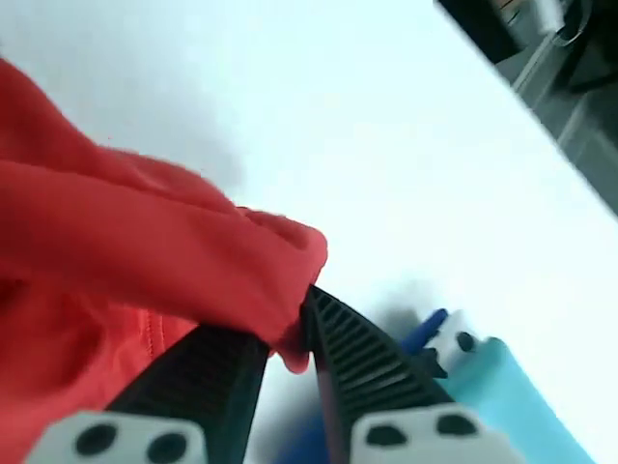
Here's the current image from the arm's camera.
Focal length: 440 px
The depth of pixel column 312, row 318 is 0.123 m.
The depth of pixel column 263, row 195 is 0.240 m.
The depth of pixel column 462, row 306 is 0.282 m.
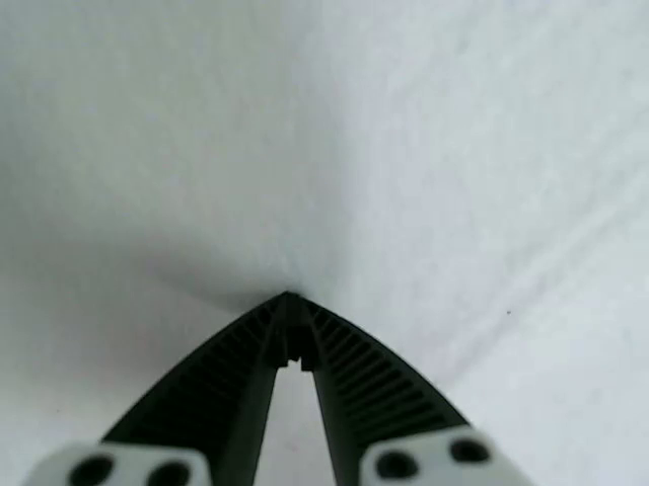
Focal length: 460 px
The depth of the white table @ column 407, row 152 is 0.128 m.
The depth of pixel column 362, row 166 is 0.129 m.
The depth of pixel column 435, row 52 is 0.118 m.
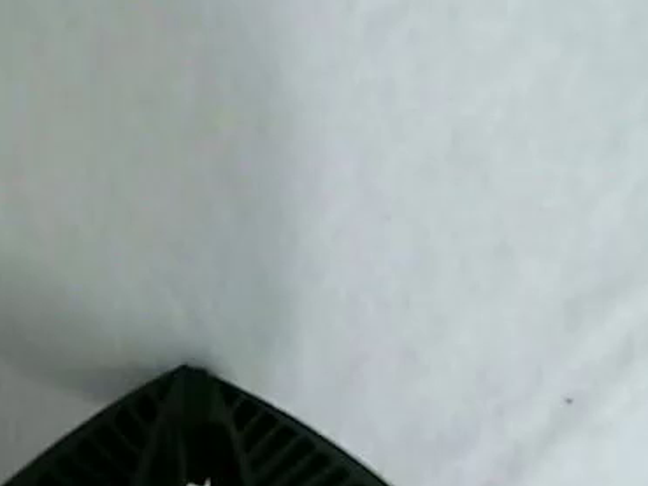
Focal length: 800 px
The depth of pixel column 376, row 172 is 0.133 m.
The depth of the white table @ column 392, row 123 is 0.131 m.
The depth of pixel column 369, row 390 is 0.151 m.
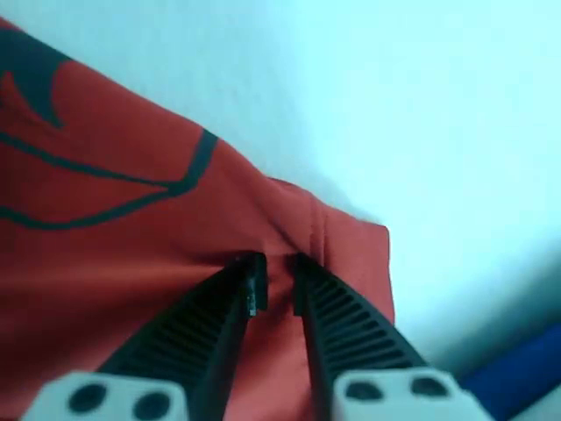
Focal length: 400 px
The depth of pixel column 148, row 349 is 0.088 m.
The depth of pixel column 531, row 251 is 0.144 m.
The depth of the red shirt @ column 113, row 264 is 0.126 m.
